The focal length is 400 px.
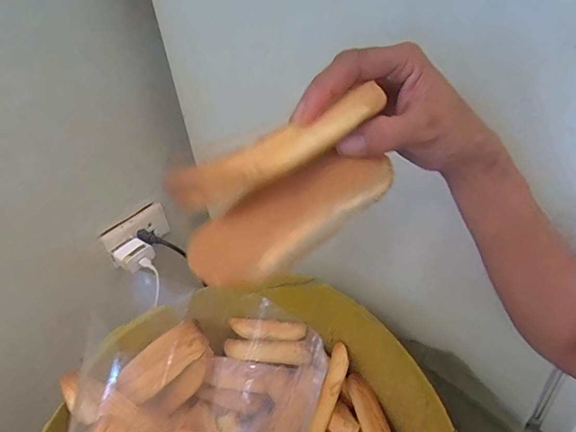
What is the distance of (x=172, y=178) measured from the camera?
192 millimetres

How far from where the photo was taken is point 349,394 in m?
0.562

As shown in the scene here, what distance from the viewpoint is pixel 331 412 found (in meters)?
0.518

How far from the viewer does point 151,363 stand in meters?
0.507

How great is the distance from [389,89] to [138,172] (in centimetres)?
53.6

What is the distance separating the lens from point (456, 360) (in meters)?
0.535

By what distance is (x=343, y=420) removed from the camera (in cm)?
51.3

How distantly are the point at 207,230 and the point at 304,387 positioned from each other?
0.395 meters

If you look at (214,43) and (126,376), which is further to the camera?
(214,43)

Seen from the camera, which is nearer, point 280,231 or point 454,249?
point 280,231

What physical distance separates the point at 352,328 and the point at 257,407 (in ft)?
0.546

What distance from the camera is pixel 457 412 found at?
47.2cm

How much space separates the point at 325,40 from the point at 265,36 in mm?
84

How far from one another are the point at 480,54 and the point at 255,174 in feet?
1.114

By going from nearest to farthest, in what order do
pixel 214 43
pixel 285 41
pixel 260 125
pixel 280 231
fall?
1. pixel 280 231
2. pixel 285 41
3. pixel 214 43
4. pixel 260 125

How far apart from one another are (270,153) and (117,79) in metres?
0.498

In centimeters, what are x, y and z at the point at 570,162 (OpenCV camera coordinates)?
(23.7, -4.5, 33.7)

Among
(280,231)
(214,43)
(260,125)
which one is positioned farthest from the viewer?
(260,125)

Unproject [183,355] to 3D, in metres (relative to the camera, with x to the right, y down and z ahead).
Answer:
(-0.136, 0.181, 0.517)

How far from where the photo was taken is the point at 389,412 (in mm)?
542

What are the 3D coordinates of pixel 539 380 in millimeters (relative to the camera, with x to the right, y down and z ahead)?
(316, 207, 503)

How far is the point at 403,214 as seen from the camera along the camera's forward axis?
0.525 metres

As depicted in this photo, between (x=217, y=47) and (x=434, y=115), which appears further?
(x=217, y=47)
